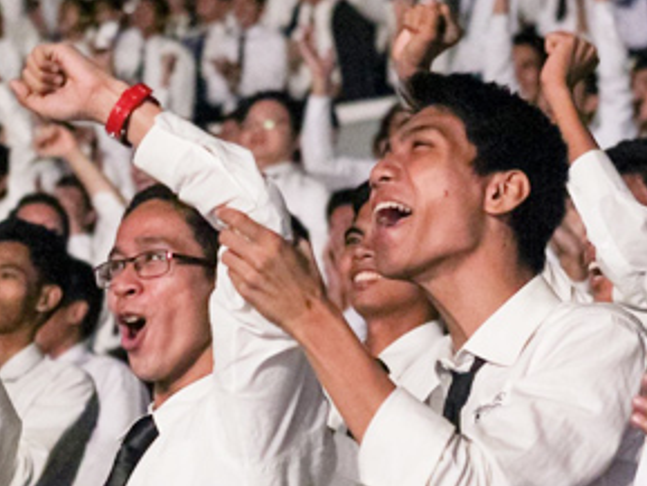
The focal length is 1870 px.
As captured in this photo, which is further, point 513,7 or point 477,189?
point 513,7

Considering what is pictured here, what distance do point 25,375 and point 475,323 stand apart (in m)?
2.12

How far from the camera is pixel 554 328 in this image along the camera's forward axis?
2723mm

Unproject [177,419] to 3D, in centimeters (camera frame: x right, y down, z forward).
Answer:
(-23, 28, 295)

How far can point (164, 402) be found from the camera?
306cm

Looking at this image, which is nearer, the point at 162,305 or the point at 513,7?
the point at 162,305

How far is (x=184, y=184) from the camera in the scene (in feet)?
8.80

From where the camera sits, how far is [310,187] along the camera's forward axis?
23.1ft

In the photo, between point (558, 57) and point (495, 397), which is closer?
point (495, 397)

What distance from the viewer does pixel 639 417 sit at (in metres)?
2.15

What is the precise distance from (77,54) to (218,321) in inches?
19.5

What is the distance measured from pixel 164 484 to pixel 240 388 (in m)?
0.28

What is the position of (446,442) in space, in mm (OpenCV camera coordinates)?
(156, 252, 2365)

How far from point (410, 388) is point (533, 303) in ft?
2.83

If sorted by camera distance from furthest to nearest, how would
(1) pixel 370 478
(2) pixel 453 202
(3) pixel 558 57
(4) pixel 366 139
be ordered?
(4) pixel 366 139 > (3) pixel 558 57 > (2) pixel 453 202 > (1) pixel 370 478

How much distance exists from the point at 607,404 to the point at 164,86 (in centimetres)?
705

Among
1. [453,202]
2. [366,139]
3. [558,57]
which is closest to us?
[453,202]

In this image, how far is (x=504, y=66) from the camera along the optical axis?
23.8 feet

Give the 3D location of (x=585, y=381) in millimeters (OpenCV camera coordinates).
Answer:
(362, 192, 2588)

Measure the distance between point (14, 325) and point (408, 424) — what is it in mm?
2578

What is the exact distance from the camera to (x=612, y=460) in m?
2.60

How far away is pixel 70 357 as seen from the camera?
4.90 metres

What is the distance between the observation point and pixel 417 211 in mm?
2816
